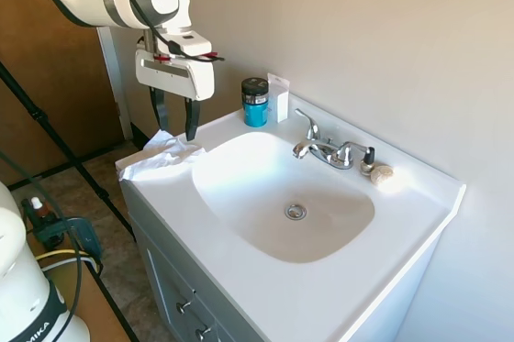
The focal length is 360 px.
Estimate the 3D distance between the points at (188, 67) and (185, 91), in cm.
5.4
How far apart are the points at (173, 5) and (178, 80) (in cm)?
13.9
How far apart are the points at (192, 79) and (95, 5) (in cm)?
18.3
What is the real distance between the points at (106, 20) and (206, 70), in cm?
17.4
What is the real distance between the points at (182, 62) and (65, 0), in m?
0.192
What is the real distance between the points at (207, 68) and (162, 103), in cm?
16.4
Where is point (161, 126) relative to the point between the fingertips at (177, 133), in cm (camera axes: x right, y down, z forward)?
-3.8, -1.5, 1.1
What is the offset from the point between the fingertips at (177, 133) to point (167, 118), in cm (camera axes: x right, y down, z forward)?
-2.7, -3.1, 1.9
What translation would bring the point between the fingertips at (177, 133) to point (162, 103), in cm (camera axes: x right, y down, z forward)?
-3.2, -6.3, -0.2
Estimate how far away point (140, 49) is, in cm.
71.9
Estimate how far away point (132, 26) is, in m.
0.567
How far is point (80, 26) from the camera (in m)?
0.600
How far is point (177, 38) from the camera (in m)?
0.641
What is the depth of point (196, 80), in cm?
63.8
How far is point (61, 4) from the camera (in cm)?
55.8
